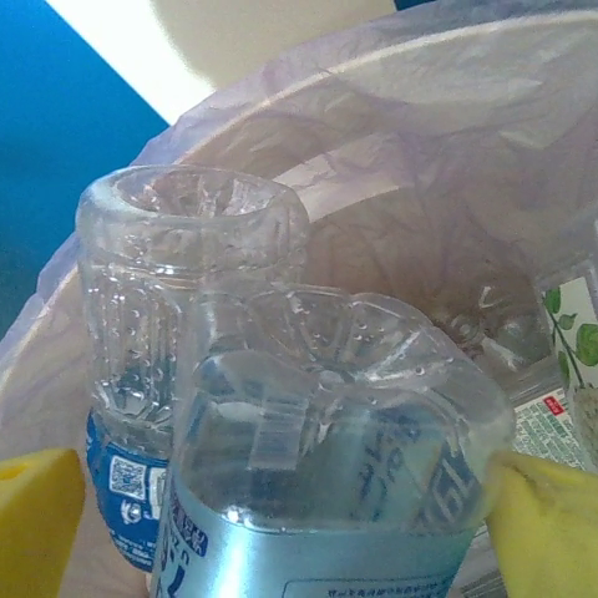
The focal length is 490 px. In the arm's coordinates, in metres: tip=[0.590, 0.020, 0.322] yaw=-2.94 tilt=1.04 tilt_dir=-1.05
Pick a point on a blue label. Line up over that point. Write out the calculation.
Blue label: at (127, 479)
Going straight down, the gripper lands at: (283, 474)
Error right in the picture ≈ -0.062 m
Error up in the picture ≈ 0.006 m
Picture right, in the arm's axes = (cos(yaw), sin(yaw)) = (cos(-2.94), sin(-2.94)) = (-0.980, -0.200)
Picture up, in the arm's axes = (-sin(yaw), cos(yaw)) = (0.200, -0.980)
Move = error right * picture right + error up * picture up = -0.062 * (-0.980, -0.200) + 0.006 * (0.200, -0.980) = (0.062, 0.007) m
Goal = tip + move = (0.590, 0.020) + (0.062, 0.007) = (0.652, 0.027) m
Length of the move = sqrt(0.062^2 + 0.007^2) = 0.062 m
Lined up to begin with (within 0.02 m)? 0.062 >= 0.02, so no
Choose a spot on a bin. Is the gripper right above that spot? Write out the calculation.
Bin: at (437, 133)
Going straight down, the gripper lands at: (283, 474)
Error right in the picture ≈ 0.037 m
Error up in the picture ≈ 0.098 m
Picture right, in the arm's axes = (cos(yaw), sin(yaw)) = (cos(-2.94), sin(-2.94)) = (-0.980, -0.200)
Picture up, in the arm's axes = (-sin(yaw), cos(yaw)) = (0.200, -0.980)
Move = error right * picture right + error up * picture up = 0.037 * (-0.980, -0.200) + 0.098 * (0.200, -0.980) = (-0.017, -0.103) m
Goal = tip + move = (0.590, 0.020) + (-0.017, -0.103) = (0.573, -0.083) m
Length of the move = sqrt((-0.017)^2 + (-0.103)^2) = 0.104 m
Lined up (within 0.02 m)? 0.104 >= 0.02, so no
